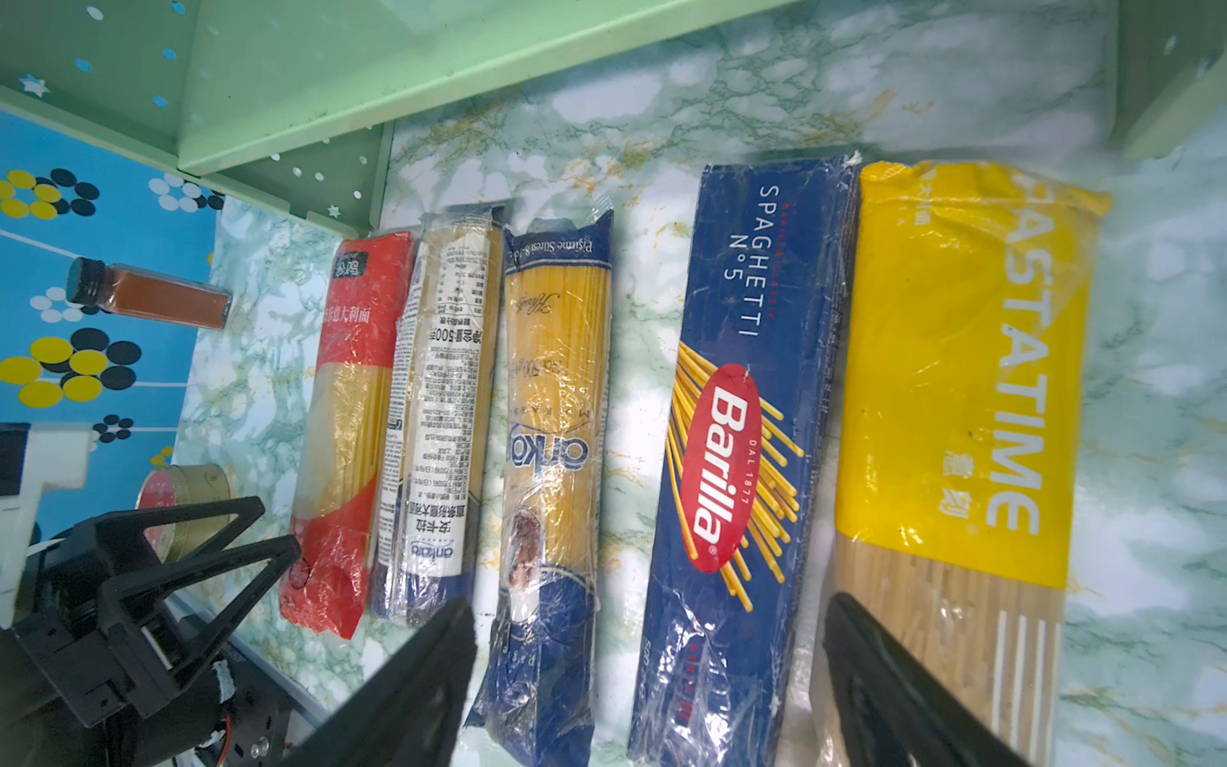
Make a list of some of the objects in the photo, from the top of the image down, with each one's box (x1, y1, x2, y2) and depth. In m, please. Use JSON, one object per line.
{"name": "white label spaghetti package", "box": [629, 158, 858, 767], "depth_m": 0.194}
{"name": "yellow pasta package", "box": [828, 162, 1111, 764], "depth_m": 0.159}
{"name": "white label spaghetti package", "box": [371, 207, 504, 626], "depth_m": 0.275}
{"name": "white label spaghetti package", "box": [468, 212, 612, 767], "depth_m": 0.215}
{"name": "red pasta package", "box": [280, 232, 413, 640], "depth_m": 0.314}

